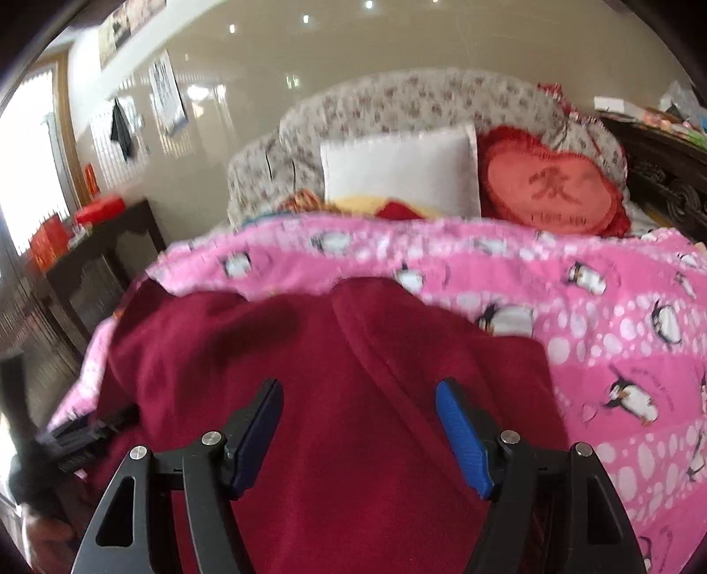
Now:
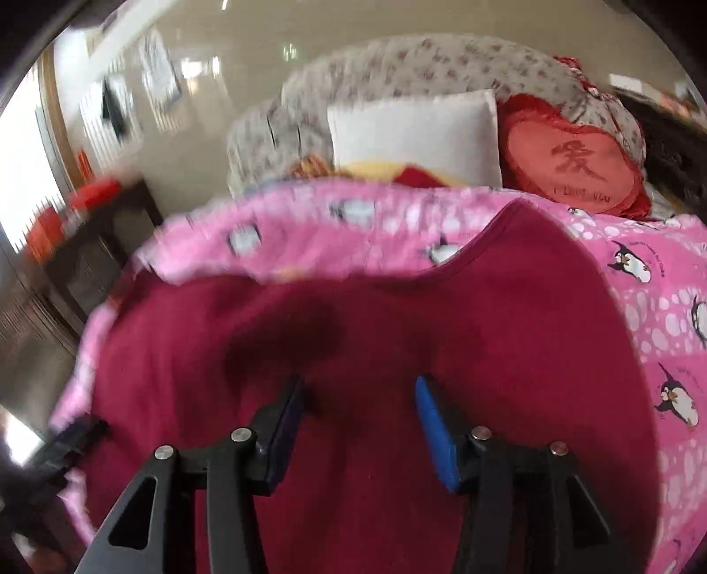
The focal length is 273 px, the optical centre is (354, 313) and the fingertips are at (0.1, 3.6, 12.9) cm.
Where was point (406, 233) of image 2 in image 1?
[375, 261]
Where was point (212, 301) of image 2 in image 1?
[206, 312]
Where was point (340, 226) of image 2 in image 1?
[318, 255]
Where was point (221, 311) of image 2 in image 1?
[213, 322]
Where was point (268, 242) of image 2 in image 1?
[257, 267]
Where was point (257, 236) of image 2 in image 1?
[248, 262]
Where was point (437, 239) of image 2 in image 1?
[400, 266]
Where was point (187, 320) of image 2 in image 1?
[184, 328]
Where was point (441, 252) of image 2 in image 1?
[404, 276]
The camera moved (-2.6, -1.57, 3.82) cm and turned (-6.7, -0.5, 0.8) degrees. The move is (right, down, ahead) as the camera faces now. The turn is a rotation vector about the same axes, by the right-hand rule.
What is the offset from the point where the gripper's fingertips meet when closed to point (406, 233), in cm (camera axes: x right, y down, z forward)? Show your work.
In image 1: (375, 261)
Lens distortion: too large to triangulate
Depth by eye ≈ 25.4 cm
Right of the camera ≈ 5.0 cm
Down from the camera ≈ -7.7 cm
From the fingertips = (right, down, depth) - fingertips = (5.0, -7.7, 25.4) - (0.1, 3.6, 12.9) = (4.9, -11.3, 12.5) cm
Between the fingers? no
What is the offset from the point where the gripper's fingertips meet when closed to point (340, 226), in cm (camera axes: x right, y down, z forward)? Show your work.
In image 1: (318, 255)
Lens distortion: small
With the camera's turn undone = (318, 255) rotated by (6.7, 0.5, -0.8) degrees = (318, 221)
Shift in x = 318 - 340 = -22 px
Pixels from centre = 318 - 354 = -36 px
Depth = (focal length * move right - pixels from centre * move ahead) / shift = (273 * (-2.6) - (-36) * 3.82) / (-22) = (-709.8 - (-137.52)) / (-22) = -572.28 / (-22) = 26.0 cm
Right of the camera ≈ -1.4 cm
Down from the camera ≈ -8.5 cm
From the fingertips = (right, down, depth) - fingertips = (-1.4, -8.5, 26.0) - (0.1, 3.6, 12.9) = (-1.5, -12.1, 13.1) cm
Between the fingers? no
